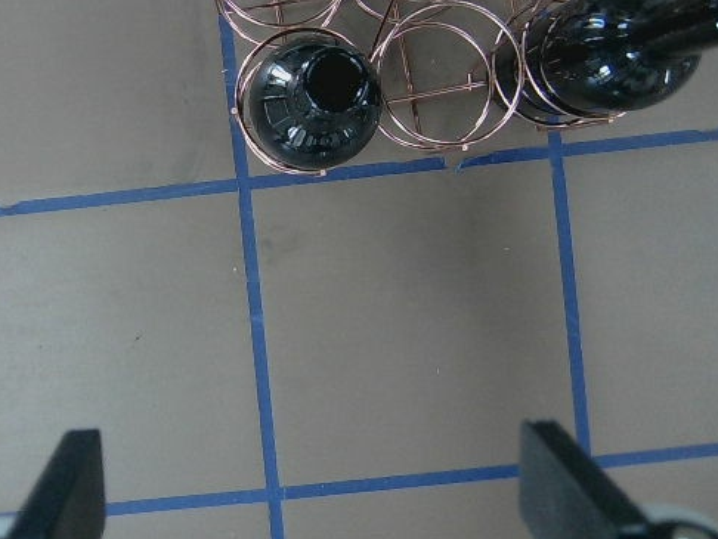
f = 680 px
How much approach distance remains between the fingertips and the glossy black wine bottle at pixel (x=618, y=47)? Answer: ~19.5 centimetres
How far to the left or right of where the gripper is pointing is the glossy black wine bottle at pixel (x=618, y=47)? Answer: 17.1 centimetres to the right
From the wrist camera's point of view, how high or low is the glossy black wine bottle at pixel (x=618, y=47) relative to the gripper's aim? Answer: 11.2 centimetres up
